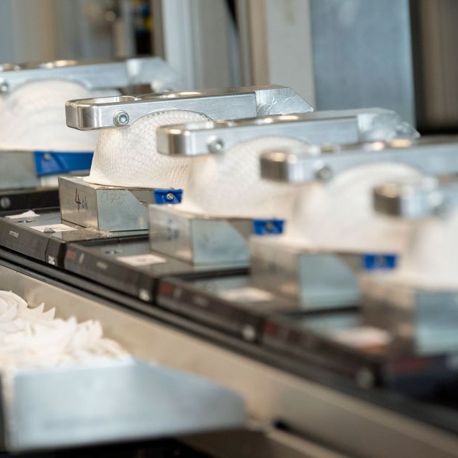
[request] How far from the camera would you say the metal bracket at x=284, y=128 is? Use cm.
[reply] approx. 147.2 centimeters
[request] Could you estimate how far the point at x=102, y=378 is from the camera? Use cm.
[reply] approx. 128.3 centimeters
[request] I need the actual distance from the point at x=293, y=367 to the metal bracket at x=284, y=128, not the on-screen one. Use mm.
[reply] approx. 276 millimeters
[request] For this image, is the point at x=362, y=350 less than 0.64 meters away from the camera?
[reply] no
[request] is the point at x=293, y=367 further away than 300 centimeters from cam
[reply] no
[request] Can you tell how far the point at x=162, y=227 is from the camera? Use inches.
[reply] approx. 60.1 inches
